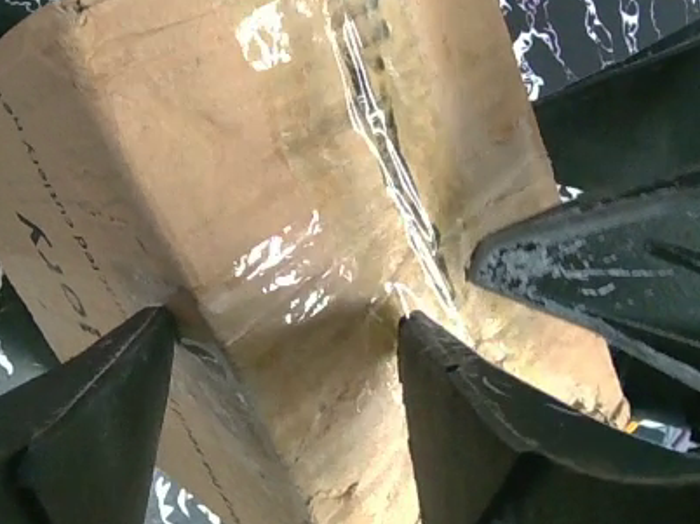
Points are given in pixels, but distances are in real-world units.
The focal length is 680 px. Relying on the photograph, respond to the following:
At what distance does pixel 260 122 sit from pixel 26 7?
229mm

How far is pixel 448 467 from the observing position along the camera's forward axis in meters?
0.107

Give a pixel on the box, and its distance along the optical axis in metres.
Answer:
[255,107], 0.124 metres

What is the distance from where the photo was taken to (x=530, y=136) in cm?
17.6

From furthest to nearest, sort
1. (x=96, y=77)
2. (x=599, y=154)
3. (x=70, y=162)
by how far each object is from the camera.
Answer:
(x=599, y=154)
(x=70, y=162)
(x=96, y=77)

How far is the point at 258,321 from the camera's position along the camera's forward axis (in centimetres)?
13.0

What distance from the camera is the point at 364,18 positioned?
13.8cm

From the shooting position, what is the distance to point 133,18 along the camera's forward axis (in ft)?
0.356

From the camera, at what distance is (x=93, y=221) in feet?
0.470

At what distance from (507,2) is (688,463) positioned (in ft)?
1.535

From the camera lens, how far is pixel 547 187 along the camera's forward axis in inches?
7.17

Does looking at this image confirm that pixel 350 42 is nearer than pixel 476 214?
Yes

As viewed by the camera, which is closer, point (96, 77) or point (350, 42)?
point (96, 77)

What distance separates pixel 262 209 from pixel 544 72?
0.438m

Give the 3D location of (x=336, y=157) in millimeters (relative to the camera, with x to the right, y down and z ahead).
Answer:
(-3, -21, 137)

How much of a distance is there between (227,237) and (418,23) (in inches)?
2.56

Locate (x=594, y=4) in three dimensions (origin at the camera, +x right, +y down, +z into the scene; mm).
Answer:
(193, -205, 546)

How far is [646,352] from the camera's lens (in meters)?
0.148
